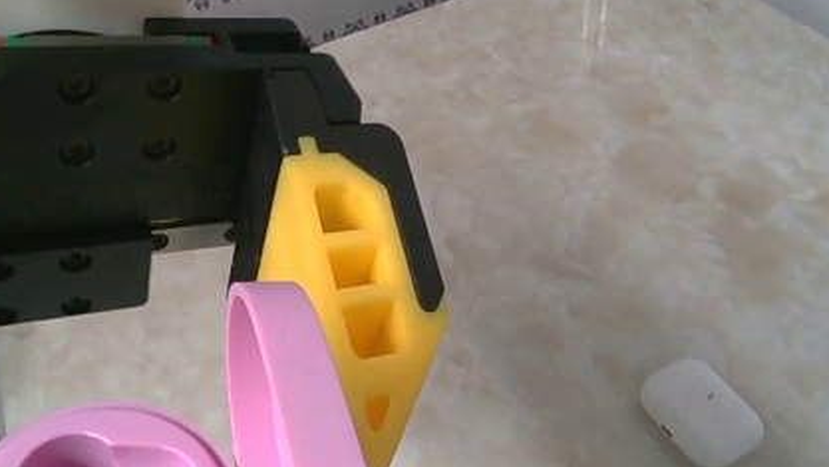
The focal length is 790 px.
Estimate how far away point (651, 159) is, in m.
0.579
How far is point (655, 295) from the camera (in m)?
0.491
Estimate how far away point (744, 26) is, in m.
0.686
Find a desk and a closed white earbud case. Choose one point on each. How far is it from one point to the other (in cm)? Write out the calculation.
Desk: pixel (676, 197), depth: about 54.8 cm
Closed white earbud case: pixel (700, 412), depth: about 40.9 cm
Gap in the image plane: about 12.6 cm
Depth gap = 54.8 - 40.9 = 13.9 cm
Distance = sqrt(gap in the image plane^2 + depth gap^2) = sqrt(12.6^2 + 13.9^2) = 18.8 cm
